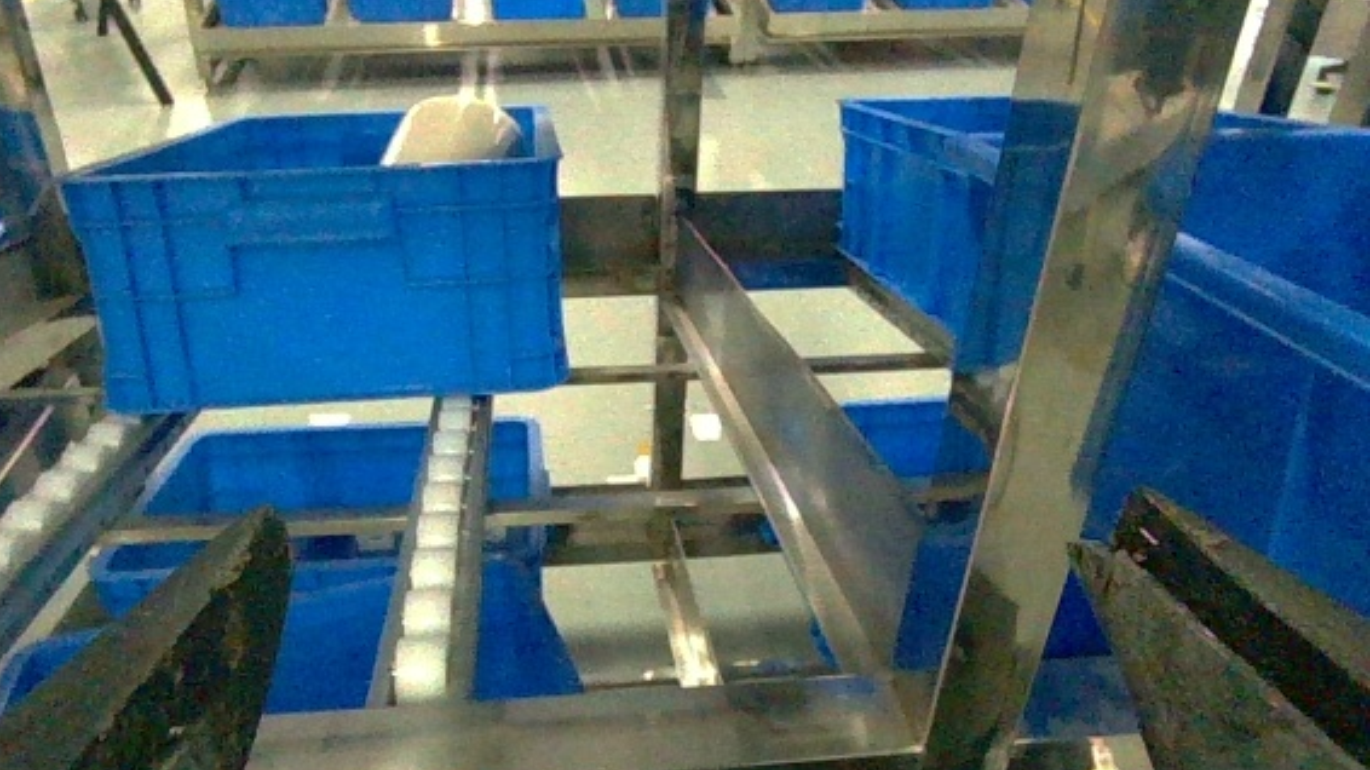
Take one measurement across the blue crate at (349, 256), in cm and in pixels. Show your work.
Actual size ~ 30.2 cm
Edge pixels: (88, 272), (559, 244)
Size in pixels = sqrt((559 - 88)**2 + (272 - 244)**2) = 472 px
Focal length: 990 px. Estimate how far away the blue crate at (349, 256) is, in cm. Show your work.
Distance = focal length * actual size / size in pixels = 990 * 30.2 / 472 = 63.3 cm
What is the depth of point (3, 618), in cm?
49.2
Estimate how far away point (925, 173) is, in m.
0.845
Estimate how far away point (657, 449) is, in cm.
120.8
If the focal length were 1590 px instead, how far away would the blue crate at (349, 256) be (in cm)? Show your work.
Distance = focal length * actual size / size in pixels = 1590 * 30.2 / 472 = 101.7 cm
